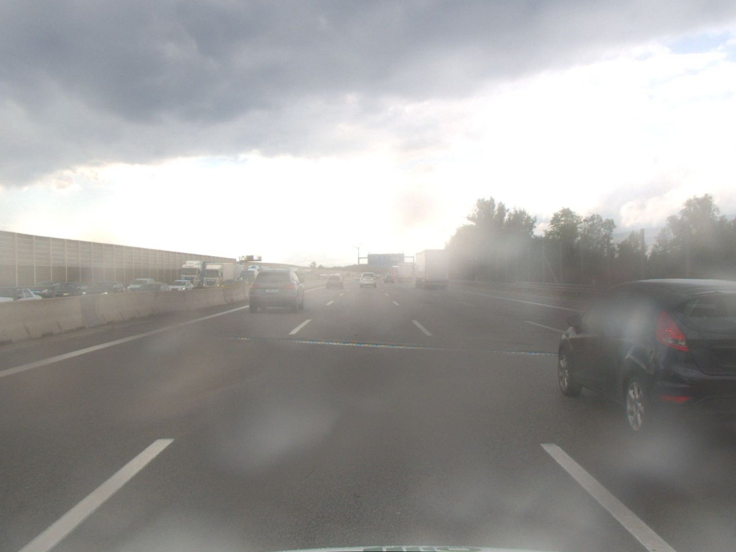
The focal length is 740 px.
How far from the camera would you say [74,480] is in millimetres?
5631

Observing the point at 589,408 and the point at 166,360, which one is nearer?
the point at 589,408

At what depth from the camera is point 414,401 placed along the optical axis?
897 cm

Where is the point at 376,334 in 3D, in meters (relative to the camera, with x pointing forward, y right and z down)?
(18.68, 0.20, 1.41)

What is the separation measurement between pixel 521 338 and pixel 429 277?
57.8 m

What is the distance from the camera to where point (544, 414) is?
8.26 m

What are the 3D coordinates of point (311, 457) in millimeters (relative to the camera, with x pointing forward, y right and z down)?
(6305, -482, 1459)

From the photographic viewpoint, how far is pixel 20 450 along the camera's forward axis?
259 inches

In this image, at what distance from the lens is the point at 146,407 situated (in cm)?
868

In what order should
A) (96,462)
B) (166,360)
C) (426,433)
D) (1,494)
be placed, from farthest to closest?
(166,360) > (426,433) > (96,462) > (1,494)

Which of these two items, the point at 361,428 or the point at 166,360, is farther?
the point at 166,360

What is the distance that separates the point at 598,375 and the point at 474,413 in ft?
4.74

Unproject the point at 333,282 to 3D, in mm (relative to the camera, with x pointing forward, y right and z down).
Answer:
(78032, -3650, 690)

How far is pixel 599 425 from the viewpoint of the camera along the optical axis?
7618mm

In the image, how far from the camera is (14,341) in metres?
15.2

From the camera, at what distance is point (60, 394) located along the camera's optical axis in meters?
9.54

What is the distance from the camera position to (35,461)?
20.4ft

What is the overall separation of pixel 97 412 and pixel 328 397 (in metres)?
2.72

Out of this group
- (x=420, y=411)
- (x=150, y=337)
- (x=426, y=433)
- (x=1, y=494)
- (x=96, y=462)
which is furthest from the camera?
(x=150, y=337)

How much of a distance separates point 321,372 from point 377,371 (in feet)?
2.99

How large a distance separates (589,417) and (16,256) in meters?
75.3

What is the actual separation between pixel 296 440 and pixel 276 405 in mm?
1904

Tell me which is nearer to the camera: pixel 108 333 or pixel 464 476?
pixel 464 476
